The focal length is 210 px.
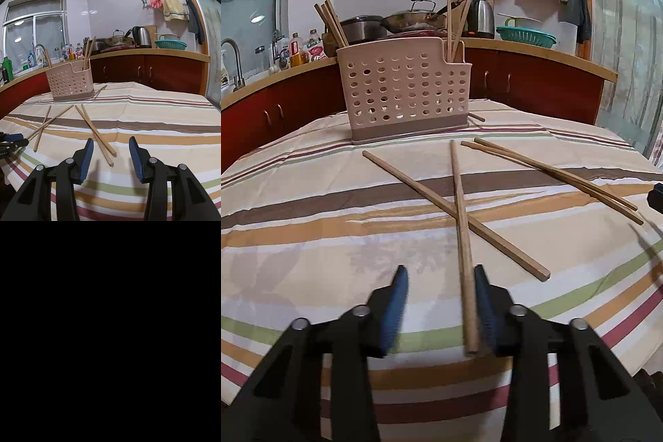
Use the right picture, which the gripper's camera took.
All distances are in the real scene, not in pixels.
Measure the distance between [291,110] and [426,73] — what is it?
0.694 meters

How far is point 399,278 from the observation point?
106mm

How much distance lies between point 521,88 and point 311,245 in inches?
28.55

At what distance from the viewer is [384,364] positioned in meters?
0.089

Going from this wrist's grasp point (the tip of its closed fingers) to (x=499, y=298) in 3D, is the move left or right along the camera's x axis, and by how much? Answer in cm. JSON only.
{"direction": "right", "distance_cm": 2.7}

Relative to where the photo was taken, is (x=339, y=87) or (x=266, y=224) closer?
(x=266, y=224)

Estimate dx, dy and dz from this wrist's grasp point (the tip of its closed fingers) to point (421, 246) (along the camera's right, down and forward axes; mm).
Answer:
(-13, -16, 16)

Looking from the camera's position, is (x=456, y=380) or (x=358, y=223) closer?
(x=456, y=380)

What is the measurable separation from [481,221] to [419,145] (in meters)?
0.147

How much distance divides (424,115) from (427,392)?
30.4cm

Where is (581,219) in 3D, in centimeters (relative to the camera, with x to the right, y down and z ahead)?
(13.1, -0.1, 16.5)

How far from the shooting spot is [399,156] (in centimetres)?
23.8

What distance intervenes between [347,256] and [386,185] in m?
0.086

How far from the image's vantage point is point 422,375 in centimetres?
8.6

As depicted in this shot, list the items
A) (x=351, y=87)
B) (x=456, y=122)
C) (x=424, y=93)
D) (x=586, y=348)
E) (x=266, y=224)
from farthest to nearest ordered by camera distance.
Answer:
(x=456, y=122), (x=424, y=93), (x=351, y=87), (x=266, y=224), (x=586, y=348)

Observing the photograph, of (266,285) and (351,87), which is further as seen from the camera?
(351,87)

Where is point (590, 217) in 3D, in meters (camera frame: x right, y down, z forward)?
(0.145, -0.003, 0.167)

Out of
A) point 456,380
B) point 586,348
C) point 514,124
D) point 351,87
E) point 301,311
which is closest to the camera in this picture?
point 586,348

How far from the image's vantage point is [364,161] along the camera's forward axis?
0.233 metres

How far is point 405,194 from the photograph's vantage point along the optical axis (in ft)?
0.616

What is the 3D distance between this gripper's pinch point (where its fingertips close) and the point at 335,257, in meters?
0.078

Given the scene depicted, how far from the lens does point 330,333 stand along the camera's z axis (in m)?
0.066

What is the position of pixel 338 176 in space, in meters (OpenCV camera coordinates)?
(-0.116, -0.050, 0.212)

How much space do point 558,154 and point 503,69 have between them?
49.4cm

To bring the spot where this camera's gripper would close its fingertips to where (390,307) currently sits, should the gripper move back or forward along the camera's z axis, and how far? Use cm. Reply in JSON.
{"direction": "back", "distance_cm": 4.8}

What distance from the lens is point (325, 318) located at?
105 millimetres

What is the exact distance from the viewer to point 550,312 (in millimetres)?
109
